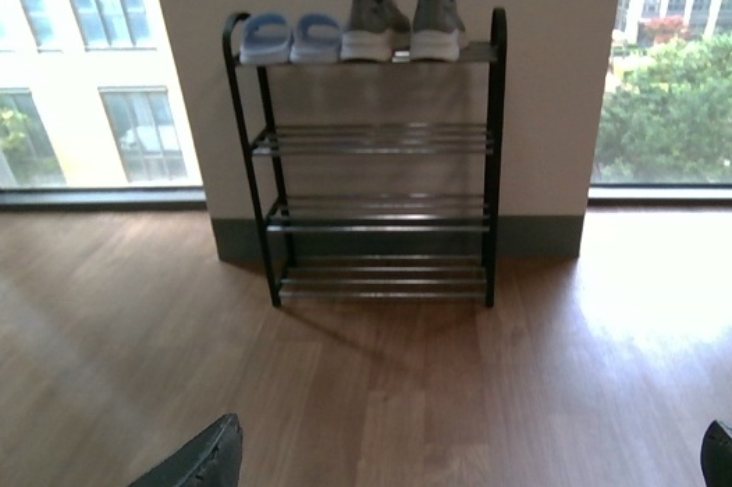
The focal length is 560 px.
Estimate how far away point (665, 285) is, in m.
1.29
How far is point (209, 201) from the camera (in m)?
1.35
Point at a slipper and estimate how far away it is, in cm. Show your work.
Location: (267, 32)
Endpoints: (263, 64), (270, 12)
Span in the image = sqrt((270 - 263)**2 + (64 - 12)**2) = 52 px
Actual span ~ 9.4 cm
Depth = focal length * actual span / span in the image = 560 * 9.4 / 52 = 101.2 cm
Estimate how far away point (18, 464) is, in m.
0.86
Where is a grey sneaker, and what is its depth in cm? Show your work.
Location: (434, 25)
Endpoints: (414, 19), (458, 19)
Span in the image = 458 - 414 = 44 px
Actual span ~ 8.0 cm
Depth = focal length * actual span / span in the image = 560 * 8.0 / 44 = 101.8 cm
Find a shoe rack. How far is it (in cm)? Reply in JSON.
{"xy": [437, 274], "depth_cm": 133.8}
